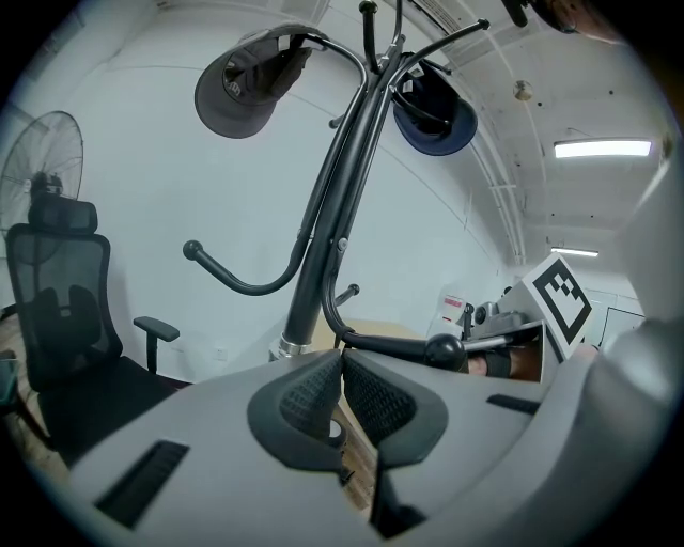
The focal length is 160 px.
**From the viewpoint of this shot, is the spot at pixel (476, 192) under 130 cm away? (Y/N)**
N.

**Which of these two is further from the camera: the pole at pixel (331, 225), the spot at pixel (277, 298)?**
As for the pole at pixel (331, 225) and the spot at pixel (277, 298), the farther away is the spot at pixel (277, 298).

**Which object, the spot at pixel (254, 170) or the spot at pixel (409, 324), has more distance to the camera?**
When the spot at pixel (254, 170) and the spot at pixel (409, 324) are compared by camera distance, the farther is the spot at pixel (409, 324).

